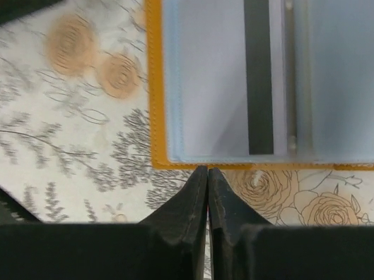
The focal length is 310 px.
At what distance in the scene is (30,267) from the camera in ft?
0.10

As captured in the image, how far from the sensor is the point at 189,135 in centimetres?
17.9

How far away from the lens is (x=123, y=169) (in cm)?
19.4

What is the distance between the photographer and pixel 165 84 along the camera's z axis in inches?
7.13

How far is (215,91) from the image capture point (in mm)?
172

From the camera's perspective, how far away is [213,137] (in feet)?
0.57

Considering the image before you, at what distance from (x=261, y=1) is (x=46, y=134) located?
6.27 inches

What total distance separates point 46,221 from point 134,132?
9.1 centimetres

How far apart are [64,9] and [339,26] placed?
0.17 m

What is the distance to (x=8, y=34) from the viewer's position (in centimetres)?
21.5

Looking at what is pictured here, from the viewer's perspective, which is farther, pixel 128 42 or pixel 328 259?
pixel 128 42

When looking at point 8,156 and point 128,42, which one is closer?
point 128,42

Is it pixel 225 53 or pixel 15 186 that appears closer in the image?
pixel 225 53

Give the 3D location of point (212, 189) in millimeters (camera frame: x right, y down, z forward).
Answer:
(9, 18, 110)

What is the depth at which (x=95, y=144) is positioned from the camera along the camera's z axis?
199 millimetres

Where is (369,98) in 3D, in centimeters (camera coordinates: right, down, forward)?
(8.6, -1.9, 13.8)

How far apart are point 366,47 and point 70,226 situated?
15.6 centimetres
